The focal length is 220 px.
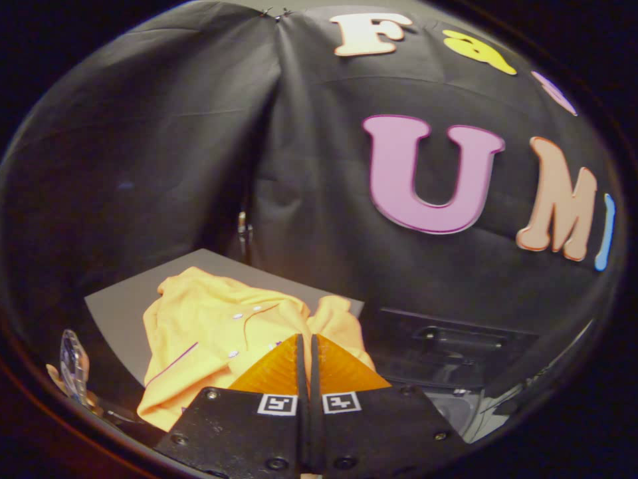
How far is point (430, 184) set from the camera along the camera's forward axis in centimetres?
39.3

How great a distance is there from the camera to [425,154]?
1.243ft

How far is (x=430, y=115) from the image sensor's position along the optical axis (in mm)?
338

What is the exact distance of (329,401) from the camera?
5.9cm

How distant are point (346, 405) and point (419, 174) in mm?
455

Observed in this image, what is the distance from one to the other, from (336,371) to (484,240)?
44.0cm

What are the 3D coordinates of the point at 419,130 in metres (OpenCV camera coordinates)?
(0.210, -0.261, 0.363)

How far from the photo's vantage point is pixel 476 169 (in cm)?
32.3

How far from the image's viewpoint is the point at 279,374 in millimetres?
85

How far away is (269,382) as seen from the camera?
0.076m

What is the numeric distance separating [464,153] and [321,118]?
1.128 feet

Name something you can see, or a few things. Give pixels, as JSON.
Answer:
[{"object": "yellow-orange shirt", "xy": [212, 332]}, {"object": "grey table", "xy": [125, 313]}, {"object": "dark washing machine", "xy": [444, 352]}]

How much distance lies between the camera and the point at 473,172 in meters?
0.330

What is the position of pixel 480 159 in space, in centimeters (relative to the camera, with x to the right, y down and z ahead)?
(31.7, -18.1, 31.0)

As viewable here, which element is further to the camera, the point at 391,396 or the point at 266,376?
the point at 266,376

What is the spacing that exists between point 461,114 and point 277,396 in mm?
531

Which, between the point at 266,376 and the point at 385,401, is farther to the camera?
the point at 266,376

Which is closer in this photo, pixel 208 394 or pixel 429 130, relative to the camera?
pixel 208 394
